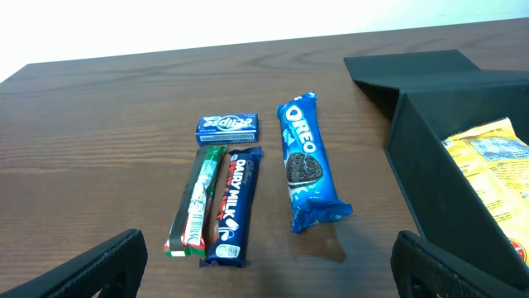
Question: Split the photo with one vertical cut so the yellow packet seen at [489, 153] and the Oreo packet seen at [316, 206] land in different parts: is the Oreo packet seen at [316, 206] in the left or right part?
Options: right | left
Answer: left

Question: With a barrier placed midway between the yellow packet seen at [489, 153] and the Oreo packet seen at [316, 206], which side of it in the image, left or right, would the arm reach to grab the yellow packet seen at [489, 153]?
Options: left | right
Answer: right

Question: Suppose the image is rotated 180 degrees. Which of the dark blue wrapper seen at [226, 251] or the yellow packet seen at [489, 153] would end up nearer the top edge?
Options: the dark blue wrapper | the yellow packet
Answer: the dark blue wrapper

